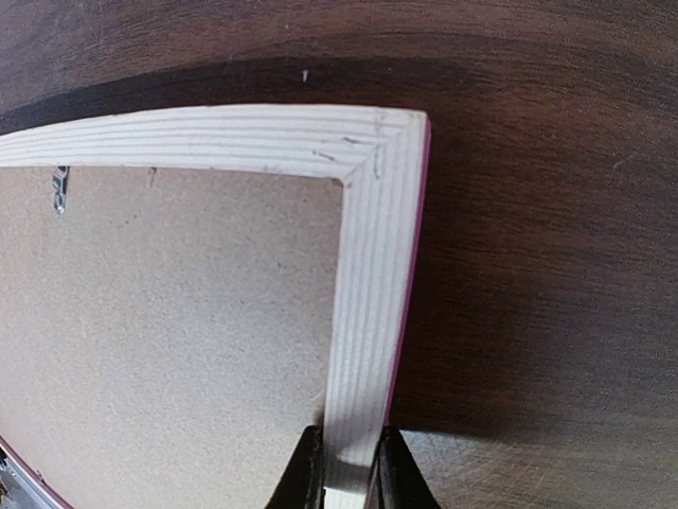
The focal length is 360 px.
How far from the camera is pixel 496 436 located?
0.09m

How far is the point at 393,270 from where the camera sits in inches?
3.03

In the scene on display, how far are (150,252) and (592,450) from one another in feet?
0.51

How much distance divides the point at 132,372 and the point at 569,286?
0.15m

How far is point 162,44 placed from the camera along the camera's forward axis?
9.1 cm

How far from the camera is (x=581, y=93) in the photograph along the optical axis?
6.5cm

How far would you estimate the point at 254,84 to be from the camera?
8.6 centimetres

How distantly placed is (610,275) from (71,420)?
0.27 meters

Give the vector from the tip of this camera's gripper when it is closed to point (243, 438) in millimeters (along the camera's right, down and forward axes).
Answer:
(-38, 11, 21)

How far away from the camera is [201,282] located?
0.329 ft

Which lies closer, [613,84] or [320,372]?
[613,84]

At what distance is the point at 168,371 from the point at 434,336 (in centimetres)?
9.3

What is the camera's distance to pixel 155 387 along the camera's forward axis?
0.12 meters

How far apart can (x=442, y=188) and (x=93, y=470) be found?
26.6 centimetres

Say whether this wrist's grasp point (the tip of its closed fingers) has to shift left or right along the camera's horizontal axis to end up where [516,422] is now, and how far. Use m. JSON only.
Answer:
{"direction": "right", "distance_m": 0.048}

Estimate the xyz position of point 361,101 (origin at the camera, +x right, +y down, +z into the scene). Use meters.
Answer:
(0.004, -0.036, 0.080)

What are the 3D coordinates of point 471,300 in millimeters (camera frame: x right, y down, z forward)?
(31, 12, 84)

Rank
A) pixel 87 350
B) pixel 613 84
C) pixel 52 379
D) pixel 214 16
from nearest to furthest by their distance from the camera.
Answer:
pixel 613 84 < pixel 214 16 < pixel 87 350 < pixel 52 379

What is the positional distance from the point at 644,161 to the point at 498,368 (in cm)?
6.5

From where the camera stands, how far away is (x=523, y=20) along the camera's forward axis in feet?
0.21

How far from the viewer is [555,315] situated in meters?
0.08

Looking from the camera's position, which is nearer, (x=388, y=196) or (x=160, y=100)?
(x=388, y=196)

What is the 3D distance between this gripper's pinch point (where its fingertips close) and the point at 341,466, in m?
0.008

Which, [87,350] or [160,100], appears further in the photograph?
[87,350]

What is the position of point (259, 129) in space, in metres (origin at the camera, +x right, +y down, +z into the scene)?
(-0.019, -0.028, 0.077)

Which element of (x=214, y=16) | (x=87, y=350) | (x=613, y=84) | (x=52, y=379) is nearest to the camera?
(x=613, y=84)

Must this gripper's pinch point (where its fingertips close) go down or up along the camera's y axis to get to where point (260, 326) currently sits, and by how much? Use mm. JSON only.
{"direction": "up", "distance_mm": 34}
